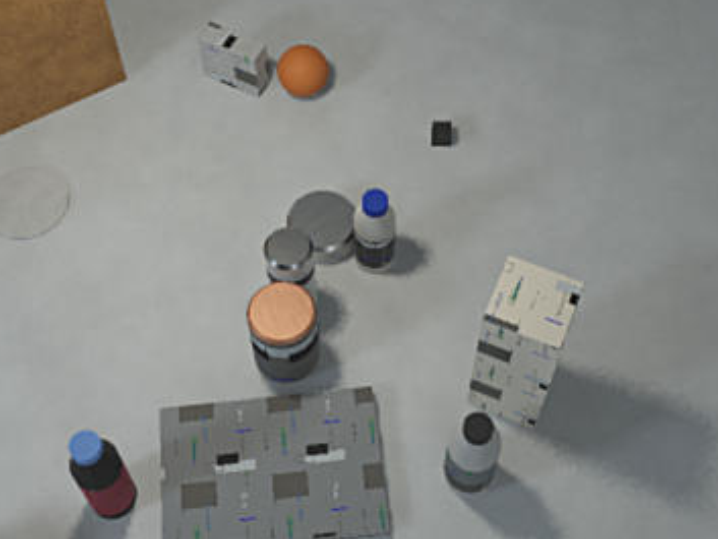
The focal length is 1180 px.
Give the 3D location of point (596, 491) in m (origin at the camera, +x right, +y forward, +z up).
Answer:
(0.252, 1.266, -0.234)

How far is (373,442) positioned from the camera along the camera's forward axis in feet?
4.178

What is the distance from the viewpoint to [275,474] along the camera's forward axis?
1.257m

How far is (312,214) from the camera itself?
138.7cm

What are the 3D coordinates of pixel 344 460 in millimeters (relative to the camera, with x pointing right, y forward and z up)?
(-15, 1264, -201)

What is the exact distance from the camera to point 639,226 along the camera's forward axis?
1.418 meters

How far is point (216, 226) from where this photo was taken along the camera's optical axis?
1.420 metres

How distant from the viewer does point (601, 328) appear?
1.354 m

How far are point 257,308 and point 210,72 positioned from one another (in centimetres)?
40.9

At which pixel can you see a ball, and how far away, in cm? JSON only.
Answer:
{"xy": [304, 70], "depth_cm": 145.7}

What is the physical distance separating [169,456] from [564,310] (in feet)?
1.471

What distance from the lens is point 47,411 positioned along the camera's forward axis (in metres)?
1.310

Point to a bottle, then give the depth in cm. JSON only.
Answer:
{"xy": [375, 232], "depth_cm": 130.7}

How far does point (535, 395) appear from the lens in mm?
1223

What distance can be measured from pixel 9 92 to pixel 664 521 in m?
0.904
